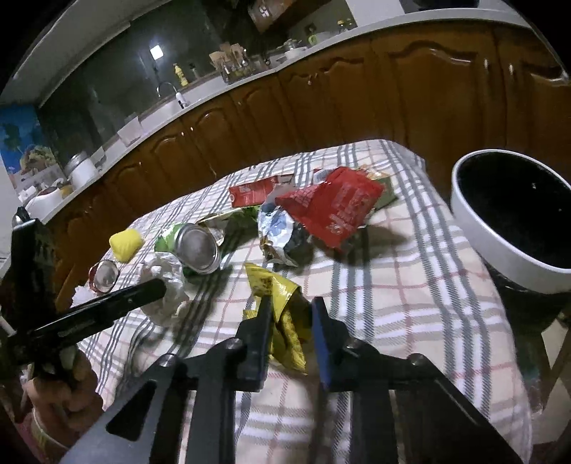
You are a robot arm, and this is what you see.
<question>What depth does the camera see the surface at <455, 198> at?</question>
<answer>6.3 inches</answer>
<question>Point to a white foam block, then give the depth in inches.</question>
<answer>not in frame</answer>
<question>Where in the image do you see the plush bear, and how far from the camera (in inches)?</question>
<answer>not visible</answer>
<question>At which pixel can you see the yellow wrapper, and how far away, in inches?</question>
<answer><281, 310>, 4.4 inches</answer>
